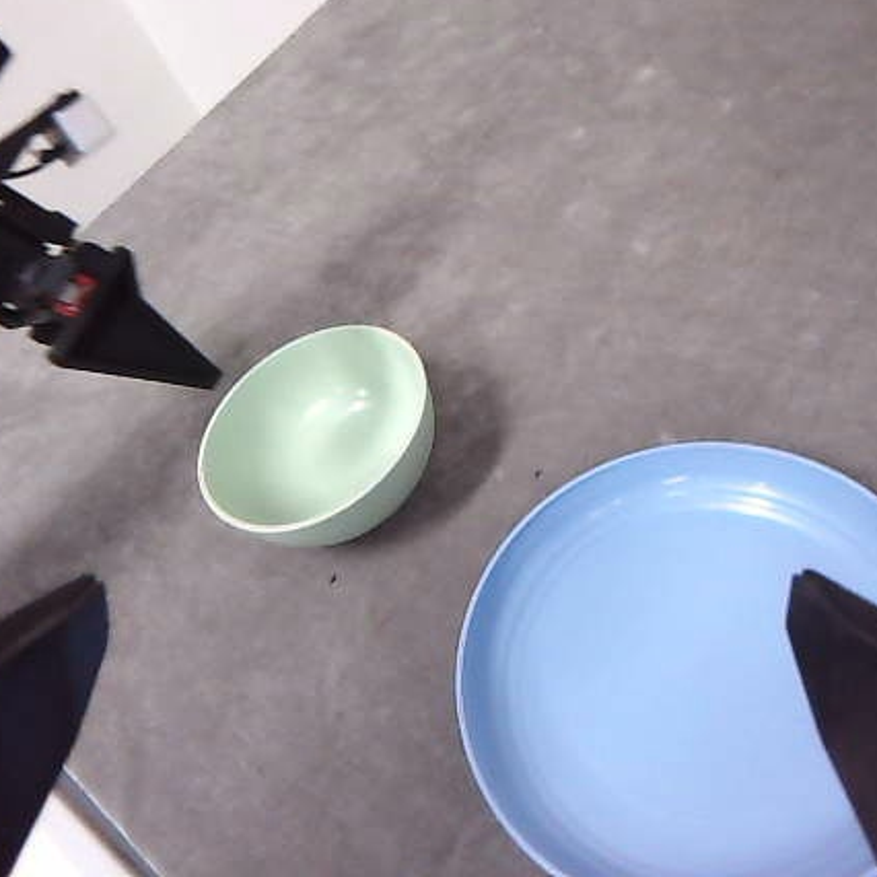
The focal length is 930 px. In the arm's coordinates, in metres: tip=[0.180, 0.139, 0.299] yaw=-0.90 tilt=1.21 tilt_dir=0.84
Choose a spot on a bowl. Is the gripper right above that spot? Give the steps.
Bowl: pixel (318, 433)
Where the gripper would land: below the picture
Error right in the picture ≈ -0.195 m
Error up in the picture ≈ 0.311 m
Picture right, in the arm's axes = (cos(yaw), sin(yaw)) = (cos(-0.90), sin(-0.90)) = (0.622, -0.783)
Picture up, in the arm's axes = (-sin(yaw), cos(yaw)) = (0.783, 0.622)
Move = error right × picture right + error up × picture up = -0.195 × (0.622, -0.783) + 0.311 × (0.783, 0.622) = (0.122, 0.346) m
New position = tip + move = (0.180, 0.139) + (0.122, 0.346) = (0.302, 0.485) m
Distance to move = √(0.122² + 0.346²) = 0.367 m
Lined up (within 0.02 m)? 0.367 ≥ 0.02, so no
